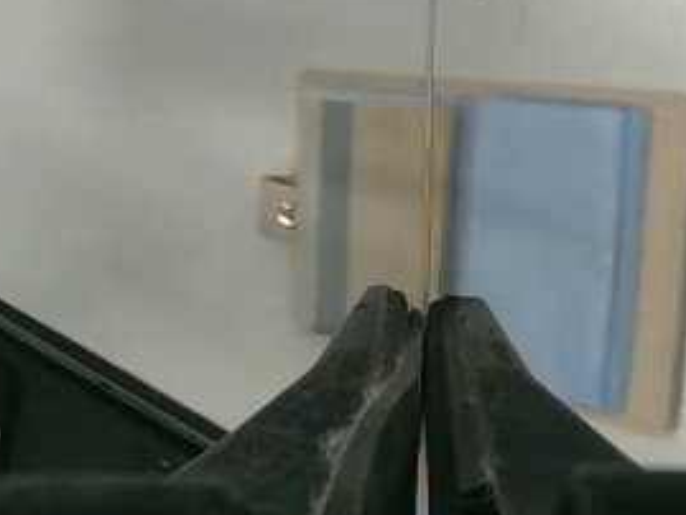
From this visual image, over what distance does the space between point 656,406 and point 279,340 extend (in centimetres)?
16.2

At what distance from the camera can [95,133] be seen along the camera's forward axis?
0.477 meters

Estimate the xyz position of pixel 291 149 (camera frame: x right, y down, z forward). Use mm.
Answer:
(-19, -43, 396)

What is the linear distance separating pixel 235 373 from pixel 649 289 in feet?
0.627

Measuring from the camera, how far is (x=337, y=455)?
0.277ft

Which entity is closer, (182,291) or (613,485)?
(613,485)

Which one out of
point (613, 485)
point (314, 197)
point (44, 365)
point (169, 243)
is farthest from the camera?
point (44, 365)

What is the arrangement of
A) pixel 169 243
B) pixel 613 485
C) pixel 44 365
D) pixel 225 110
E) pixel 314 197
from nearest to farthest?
pixel 613 485 < pixel 314 197 < pixel 225 110 < pixel 169 243 < pixel 44 365

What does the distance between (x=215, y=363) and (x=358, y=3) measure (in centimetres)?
16.6

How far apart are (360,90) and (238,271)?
10.5 centimetres

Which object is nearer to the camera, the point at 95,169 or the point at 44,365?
the point at 95,169

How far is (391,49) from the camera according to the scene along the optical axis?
0.359m

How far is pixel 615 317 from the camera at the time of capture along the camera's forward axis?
0.305 meters

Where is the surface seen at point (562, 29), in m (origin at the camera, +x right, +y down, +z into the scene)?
(0.071, -0.074, 0.313)

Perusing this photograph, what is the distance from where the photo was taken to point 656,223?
0.979 ft

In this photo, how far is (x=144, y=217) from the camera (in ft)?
1.504

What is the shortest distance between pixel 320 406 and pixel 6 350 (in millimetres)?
472

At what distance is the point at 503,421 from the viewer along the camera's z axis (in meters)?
0.091

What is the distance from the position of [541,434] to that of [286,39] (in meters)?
0.323

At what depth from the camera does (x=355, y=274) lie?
0.361m

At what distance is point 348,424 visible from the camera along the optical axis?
0.092m

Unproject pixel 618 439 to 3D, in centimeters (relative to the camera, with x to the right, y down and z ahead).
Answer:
(8.7, 5.7, 31.3)
